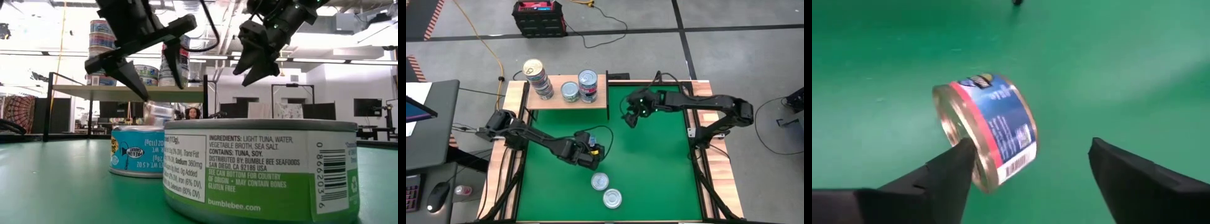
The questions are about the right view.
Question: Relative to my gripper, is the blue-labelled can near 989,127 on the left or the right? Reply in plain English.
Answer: Left!

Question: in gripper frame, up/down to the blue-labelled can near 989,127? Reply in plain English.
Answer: It's 0.009 m up.

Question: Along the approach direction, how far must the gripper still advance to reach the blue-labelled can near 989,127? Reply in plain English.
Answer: The blue-labelled can near 989,127: 0.009 m.

